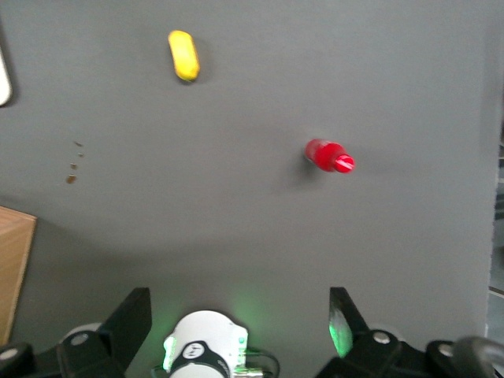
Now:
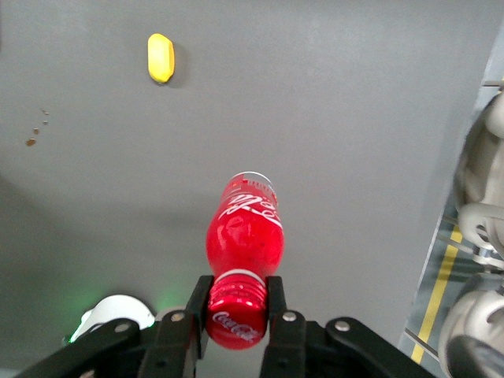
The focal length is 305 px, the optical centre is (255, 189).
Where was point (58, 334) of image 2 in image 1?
[144, 368]
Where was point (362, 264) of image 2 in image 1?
[433, 211]
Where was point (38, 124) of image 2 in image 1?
[74, 158]
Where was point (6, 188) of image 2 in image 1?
[58, 233]
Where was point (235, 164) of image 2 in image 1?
[282, 145]
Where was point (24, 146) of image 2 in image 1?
[65, 185]
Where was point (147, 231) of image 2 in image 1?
[210, 237]
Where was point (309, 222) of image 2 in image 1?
[370, 183]
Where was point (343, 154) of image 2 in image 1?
[388, 105]
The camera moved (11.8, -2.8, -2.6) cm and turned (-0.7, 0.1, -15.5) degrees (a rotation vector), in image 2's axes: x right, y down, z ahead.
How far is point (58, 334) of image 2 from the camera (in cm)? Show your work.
In image 1: (144, 368)
Lens distortion: small
Without the rotation = (144, 368) rotated by (0.7, -0.1, 15.5) degrees = (101, 327)
Parallax in x = 101 - 58 = 43 px
Pixels from centre = 101 - 255 = -154 px
Depth = (focal length * move right - pixels from centre * move ahead) / parallax = (305 * 11.8 - (-154) * (-2.6)) / 43 = (3599 - 400.4) / 43 = 3198.6 / 43 = 74.4 cm
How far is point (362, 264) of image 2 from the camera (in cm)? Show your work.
In image 1: (433, 211)
Lens distortion: small
Without the rotation = (433, 211) rotated by (0.7, -0.1, 15.5) degrees = (420, 254)
Parallax in x = 420 - 362 = 58 px
Pixels from centre = 420 - 255 = 165 px
Depth = (focal length * move right - pixels from centre * move ahead) / parallax = (305 * 11.8 - 165 * (-2.6)) / 58 = (3599 - (-429)) / 58 = 4028 / 58 = 69.4 cm
